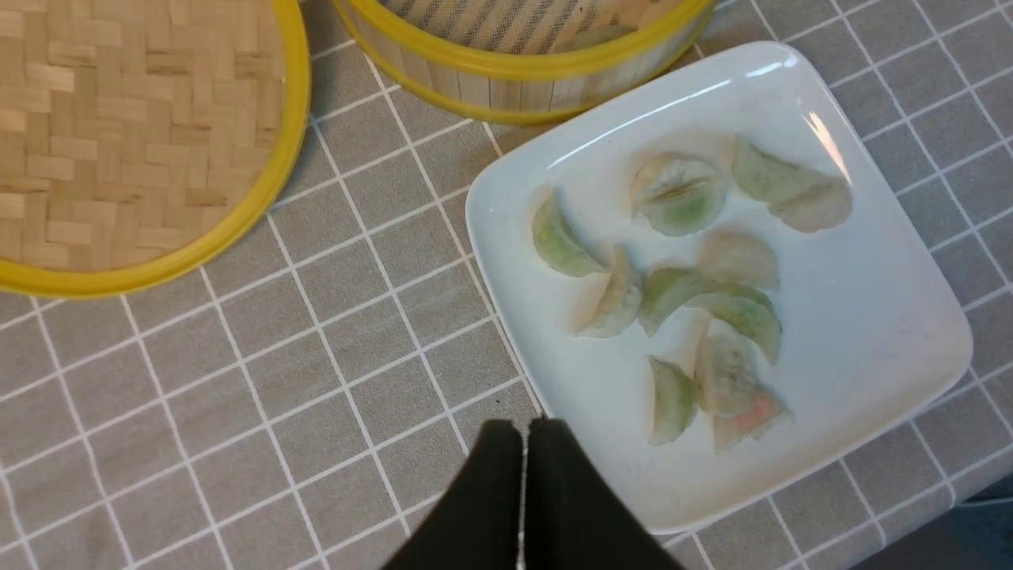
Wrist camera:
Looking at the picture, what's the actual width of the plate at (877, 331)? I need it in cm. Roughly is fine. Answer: Approximately 24 cm
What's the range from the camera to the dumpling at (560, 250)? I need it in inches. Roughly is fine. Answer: Approximately 16 in
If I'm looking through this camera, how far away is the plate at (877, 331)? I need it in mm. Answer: Approximately 412 mm
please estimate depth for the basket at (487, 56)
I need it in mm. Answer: Approximately 374 mm
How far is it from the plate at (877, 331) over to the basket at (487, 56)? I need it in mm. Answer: Approximately 269 mm
